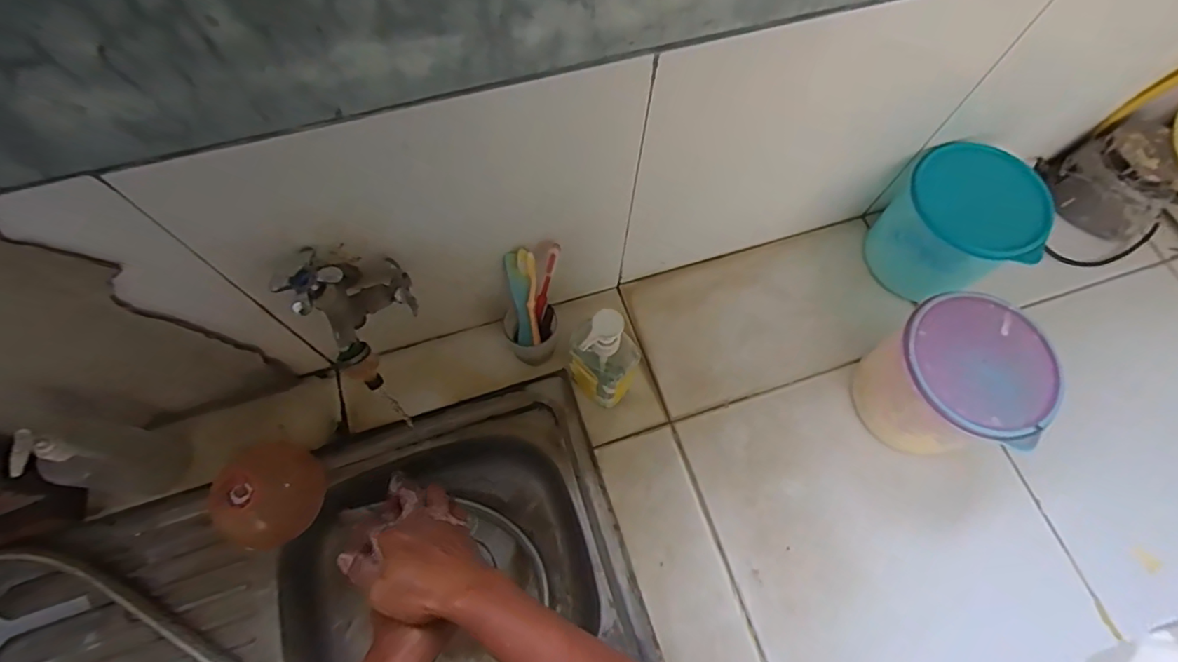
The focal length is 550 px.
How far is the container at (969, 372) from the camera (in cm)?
64.0
